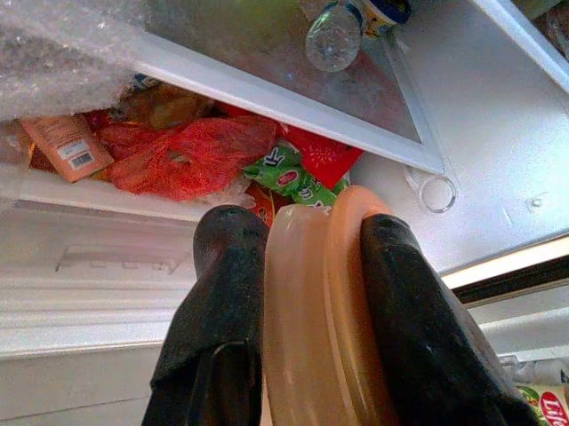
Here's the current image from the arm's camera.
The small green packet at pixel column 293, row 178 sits 43 centimetres from the camera.
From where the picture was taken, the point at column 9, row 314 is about 50 centimetres away.
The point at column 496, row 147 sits 41 centimetres from the camera.
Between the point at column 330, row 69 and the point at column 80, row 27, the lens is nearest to the point at column 80, row 27.
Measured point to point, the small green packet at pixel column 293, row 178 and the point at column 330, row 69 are 13 centimetres apart.
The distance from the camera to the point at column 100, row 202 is 37 centimetres.
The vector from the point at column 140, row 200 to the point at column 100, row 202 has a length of 4 centimetres.
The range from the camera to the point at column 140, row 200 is 39 centimetres.
